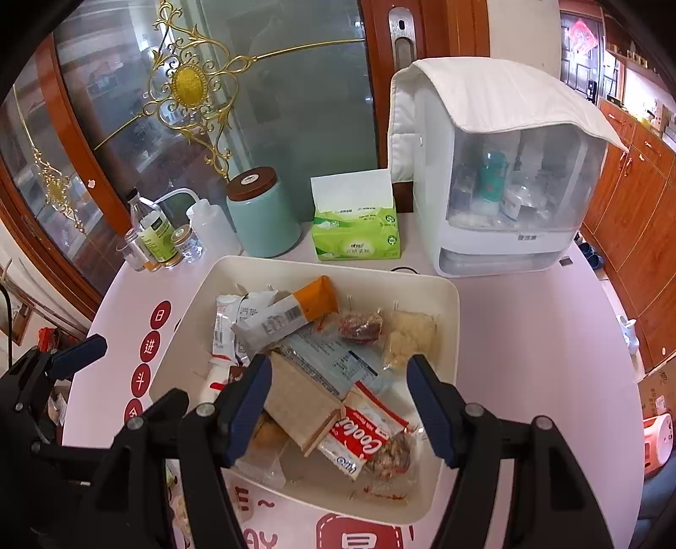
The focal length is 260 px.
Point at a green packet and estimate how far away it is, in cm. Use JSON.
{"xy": [355, 224], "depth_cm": 36.7}
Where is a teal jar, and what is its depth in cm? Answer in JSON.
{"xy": [264, 218], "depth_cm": 37.8}
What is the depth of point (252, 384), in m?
0.092
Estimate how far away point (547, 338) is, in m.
0.276
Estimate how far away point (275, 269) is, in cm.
32.2
